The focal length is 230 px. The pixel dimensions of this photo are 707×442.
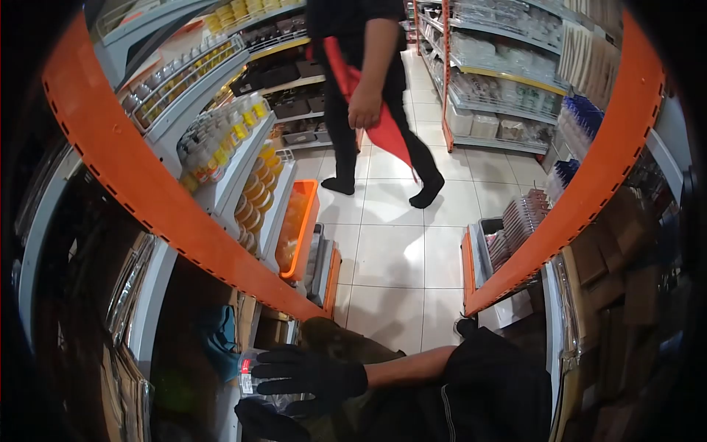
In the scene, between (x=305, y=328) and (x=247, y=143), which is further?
(x=305, y=328)

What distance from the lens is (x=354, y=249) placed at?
137.2 centimetres

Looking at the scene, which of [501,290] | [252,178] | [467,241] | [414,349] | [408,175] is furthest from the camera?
[408,175]

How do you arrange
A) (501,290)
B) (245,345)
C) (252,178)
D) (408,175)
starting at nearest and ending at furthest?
(245,345) → (252,178) → (501,290) → (408,175)

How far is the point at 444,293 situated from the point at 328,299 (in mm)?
604

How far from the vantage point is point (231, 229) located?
44.6cm

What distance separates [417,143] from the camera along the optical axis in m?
1.08

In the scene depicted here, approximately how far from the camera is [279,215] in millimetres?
653

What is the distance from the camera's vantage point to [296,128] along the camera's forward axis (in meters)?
1.80

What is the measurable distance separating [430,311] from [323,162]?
1441 mm

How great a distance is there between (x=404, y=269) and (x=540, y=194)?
83.5 centimetres

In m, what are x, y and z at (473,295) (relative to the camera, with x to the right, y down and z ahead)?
(0.566, 0.340, 0.924)

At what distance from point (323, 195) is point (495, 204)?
124.9cm

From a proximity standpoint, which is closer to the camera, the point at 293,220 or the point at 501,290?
the point at 501,290

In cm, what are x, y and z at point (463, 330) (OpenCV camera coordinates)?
(52.8, 51.2, 90.9)

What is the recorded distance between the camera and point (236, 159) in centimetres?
47.3

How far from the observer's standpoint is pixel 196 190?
0.43 meters

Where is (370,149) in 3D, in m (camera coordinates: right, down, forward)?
(0.139, -0.619, 1.817)

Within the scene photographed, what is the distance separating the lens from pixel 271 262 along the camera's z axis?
613 mm

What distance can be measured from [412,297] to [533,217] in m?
0.76

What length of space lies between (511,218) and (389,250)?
791mm

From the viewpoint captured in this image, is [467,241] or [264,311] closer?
[264,311]

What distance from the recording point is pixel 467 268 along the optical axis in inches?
42.23
